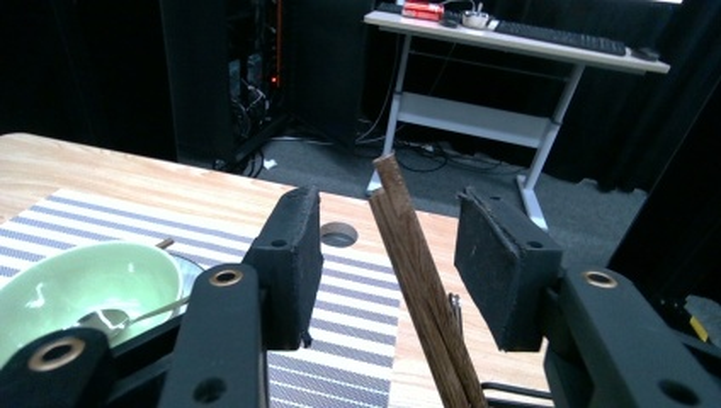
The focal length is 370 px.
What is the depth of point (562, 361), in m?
0.070
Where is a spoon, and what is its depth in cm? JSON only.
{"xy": [111, 320], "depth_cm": 29.1}
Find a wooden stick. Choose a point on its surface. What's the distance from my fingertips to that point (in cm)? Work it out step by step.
Where the fingertips would meet: at (388, 225), depth ≈ 11.2 cm
Wooden stick: at (391, 206), depth ≈ 13.0 cm
Ahead = object depth - fingertip depth = 13.0 - 11.2 = 1.8 cm
Right of the fingertips ≈ 0.3 cm
Down from the fingertips ≈ -0.6 cm
Straight-line distance = √(ahead² + right² + down²) = √(1.8² + 0.3² + (-0.6)²) = 1.9 cm
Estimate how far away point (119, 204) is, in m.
0.459
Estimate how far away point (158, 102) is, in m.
1.394
